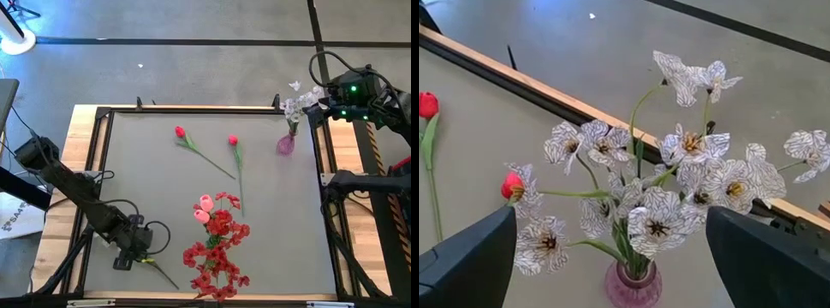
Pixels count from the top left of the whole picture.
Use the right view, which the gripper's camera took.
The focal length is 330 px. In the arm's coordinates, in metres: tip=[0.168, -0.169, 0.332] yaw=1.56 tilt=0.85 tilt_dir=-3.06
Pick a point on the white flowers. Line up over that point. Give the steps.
White flowers: at (663, 194)
Spot straight below the gripper: (625, 303)
Error right in the image ≈ 0.022 m
Error up in the image ≈ 0.029 m
Image right, in the arm's axes = (cos(yaw), sin(yaw)) = (cos(1.56), sin(1.56)) = (0.011, 1.000)
Image up, in the arm's axes = (-sin(yaw), cos(yaw)) = (-1.000, 0.011)
Move = error right * image right + error up * image up = 0.022 * (0.011, 1.000) + 0.029 * (-1.000, 0.011) = (-0.029, 0.022) m
New position = tip + move = (0.168, -0.169) + (-0.029, 0.022) = (0.139, -0.147) m
Distance to move = sqrt((-0.029)^2 + 0.022^2) = 0.036 m
Lined up already (within 0.02 m)? 0.036 >= 0.02, so no
